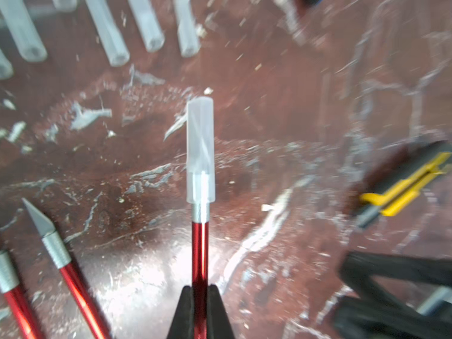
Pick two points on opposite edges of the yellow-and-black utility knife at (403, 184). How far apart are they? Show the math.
Real size ≈ 3.3 cm
Edges: (394, 171), (414, 199)
Size in pixels = √((414 - 394)² + (199 - 171)²) = 34 px
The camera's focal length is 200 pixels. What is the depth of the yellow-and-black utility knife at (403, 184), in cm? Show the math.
Depth = focal length · real size / size in pixels = 200 · 3.3 / 34 = 19.4 cm
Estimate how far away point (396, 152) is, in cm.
22.0
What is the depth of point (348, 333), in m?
0.079
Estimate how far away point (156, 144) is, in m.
0.142
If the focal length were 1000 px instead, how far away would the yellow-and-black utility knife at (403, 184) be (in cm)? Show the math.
Depth = focal length · real size / size in pixels = 1000 · 3.3 / 34 = 97.1 cm
